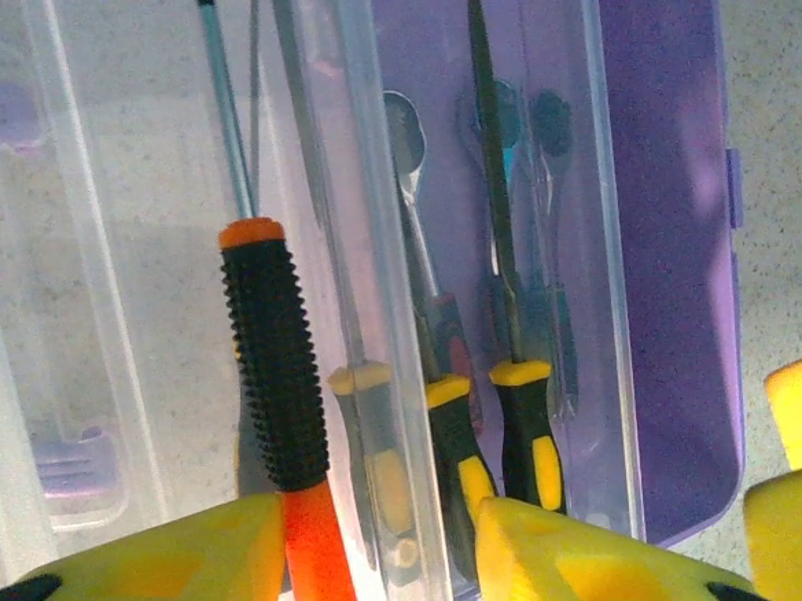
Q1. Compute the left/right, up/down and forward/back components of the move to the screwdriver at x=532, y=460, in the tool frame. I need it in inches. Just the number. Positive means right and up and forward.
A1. [+1.7, -1.3, +2.1]

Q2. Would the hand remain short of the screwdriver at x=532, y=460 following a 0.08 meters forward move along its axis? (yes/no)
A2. no

